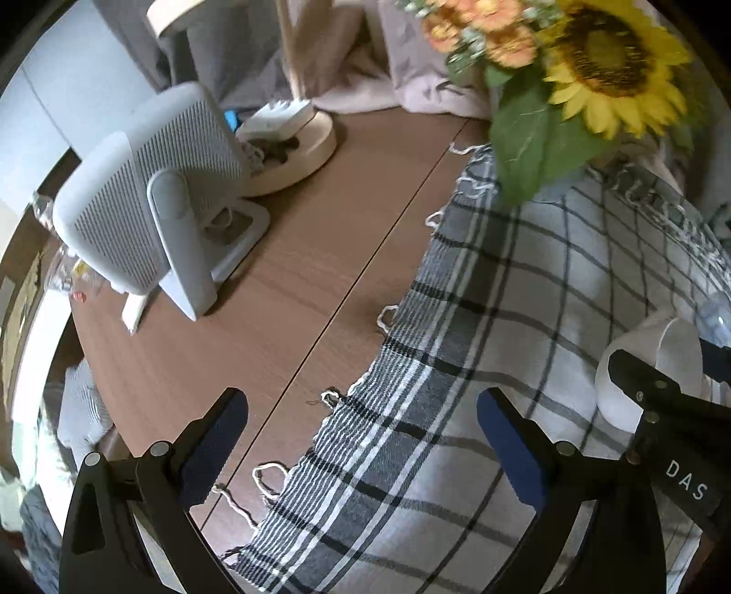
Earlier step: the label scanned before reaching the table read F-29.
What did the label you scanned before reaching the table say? The label said F-29.
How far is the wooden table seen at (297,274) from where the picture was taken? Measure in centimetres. 25.0 centimeters
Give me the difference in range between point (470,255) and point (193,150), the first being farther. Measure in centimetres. 7.6 centimeters
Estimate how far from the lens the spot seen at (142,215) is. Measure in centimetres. 13.9 centimeters
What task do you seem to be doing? I seem to be reaching over the table to handle the checked cloth, perhaps to spread or straighten it, though the exact goal isn't certain.
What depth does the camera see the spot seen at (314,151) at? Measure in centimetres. 28.6 centimeters
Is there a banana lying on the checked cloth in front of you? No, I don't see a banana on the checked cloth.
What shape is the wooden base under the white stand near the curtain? The wooden base is round.
